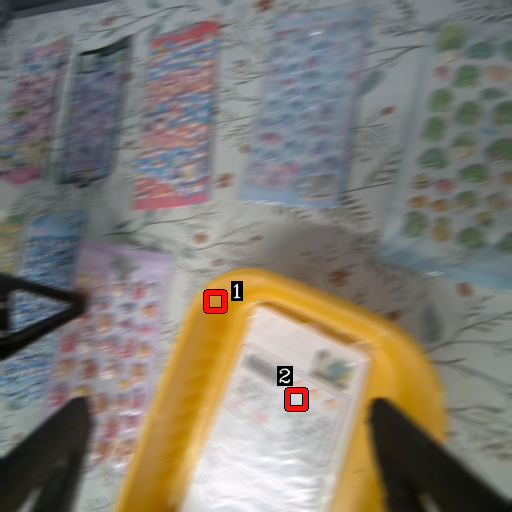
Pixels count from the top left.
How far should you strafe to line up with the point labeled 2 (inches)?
Right 1.9 inches
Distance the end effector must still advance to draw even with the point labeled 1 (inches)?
4.7 inches
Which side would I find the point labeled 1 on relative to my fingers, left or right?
Left
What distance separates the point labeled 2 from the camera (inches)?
8.8 inches
